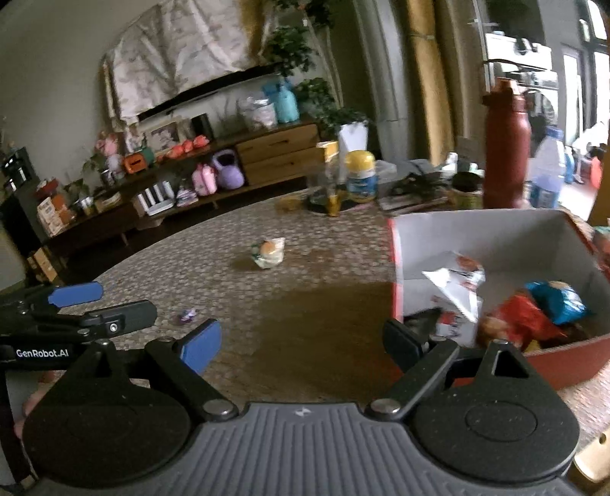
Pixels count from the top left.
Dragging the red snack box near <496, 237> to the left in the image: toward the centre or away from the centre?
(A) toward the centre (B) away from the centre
A
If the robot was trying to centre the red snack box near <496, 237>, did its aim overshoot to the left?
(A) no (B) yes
B
